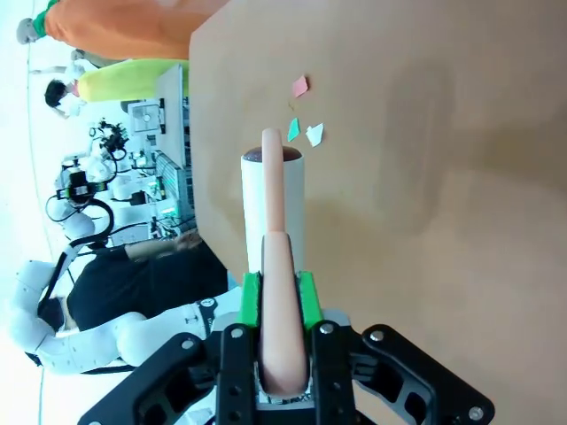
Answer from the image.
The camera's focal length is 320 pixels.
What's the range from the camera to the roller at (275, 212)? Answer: 18.2 centimeters.
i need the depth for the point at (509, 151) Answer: 17.6 centimeters.
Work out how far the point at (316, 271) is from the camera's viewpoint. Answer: 41.4 centimeters.
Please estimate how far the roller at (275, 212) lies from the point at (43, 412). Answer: 340.1 centimeters.
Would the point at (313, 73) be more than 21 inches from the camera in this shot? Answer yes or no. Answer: No.
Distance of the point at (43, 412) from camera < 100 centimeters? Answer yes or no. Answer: No.
